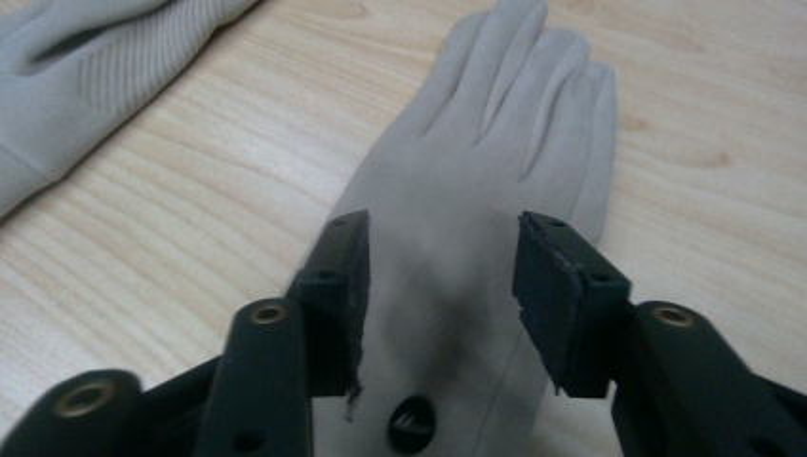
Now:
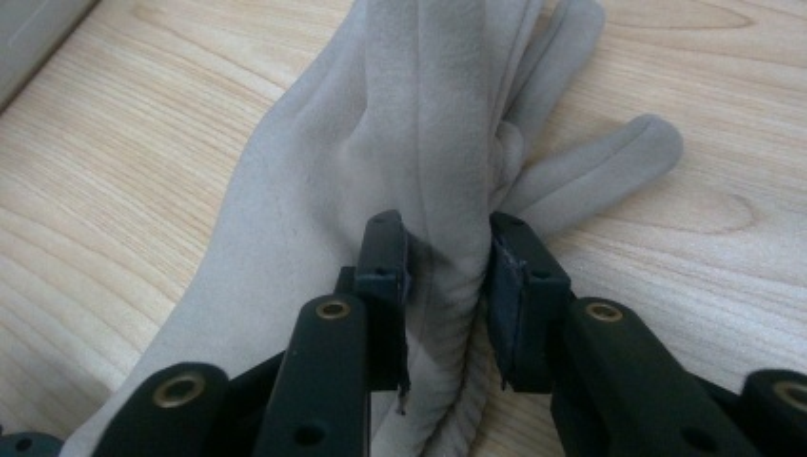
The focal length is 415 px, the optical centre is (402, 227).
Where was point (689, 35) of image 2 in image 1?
out of view
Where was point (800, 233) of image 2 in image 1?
[384, 22]
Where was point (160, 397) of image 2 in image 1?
on the gripper
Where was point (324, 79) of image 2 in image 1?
out of view
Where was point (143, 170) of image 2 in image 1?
out of view
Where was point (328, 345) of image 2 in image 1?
on the gripper
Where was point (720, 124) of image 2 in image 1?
out of view
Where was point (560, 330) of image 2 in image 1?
on the gripper
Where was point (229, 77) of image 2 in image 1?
out of view
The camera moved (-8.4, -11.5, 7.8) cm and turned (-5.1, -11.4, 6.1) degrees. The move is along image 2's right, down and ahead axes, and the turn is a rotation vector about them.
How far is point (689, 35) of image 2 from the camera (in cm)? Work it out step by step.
Same point in image 1: out of view, so can't triangulate
Depth by eye ≈ 13.1 cm
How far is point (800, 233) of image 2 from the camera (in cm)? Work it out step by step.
Same point in image 1: (384, 22)
Lens distortion: small
With the camera's turn undone = (384, 22) rotated by (5.1, 11.4, -6.1) degrees = (443, -29)
Disparity in x = 443 - 800 = -357 px
Pixels from centre = 443 - 402 = 41 px
Depth = (focal length · move right - pixels from centre · move ahead) / disparity = (415 · (-8.4) - 41 · 7.8) / (-357) = (-3486 - 319.8) / (-357) = -3805.8 / (-357) = 10.7 cm
